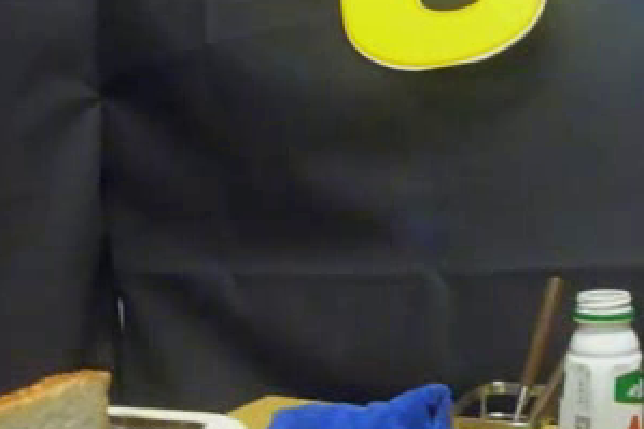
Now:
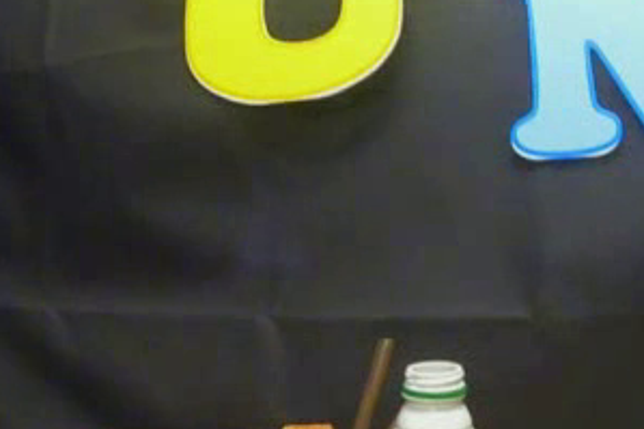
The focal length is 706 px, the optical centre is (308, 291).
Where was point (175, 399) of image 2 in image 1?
[349, 353]
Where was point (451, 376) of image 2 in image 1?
[619, 300]
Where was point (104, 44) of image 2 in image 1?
[263, 21]
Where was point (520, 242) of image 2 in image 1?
out of view
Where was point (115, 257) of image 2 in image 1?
[290, 221]
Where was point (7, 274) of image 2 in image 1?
[184, 243]
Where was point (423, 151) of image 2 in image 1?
[577, 108]
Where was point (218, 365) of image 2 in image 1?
[393, 321]
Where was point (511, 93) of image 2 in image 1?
out of view
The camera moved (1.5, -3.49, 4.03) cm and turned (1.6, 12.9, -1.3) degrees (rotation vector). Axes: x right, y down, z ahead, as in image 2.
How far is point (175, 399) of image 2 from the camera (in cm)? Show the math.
Match in image 1: (349, 353)
Lens distortion: too large to triangulate
Depth by eye ≈ 87.4 cm
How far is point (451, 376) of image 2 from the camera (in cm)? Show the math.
Match in image 1: (619, 300)
Lens distortion: too large to triangulate
Depth by eye ≈ 41.7 cm
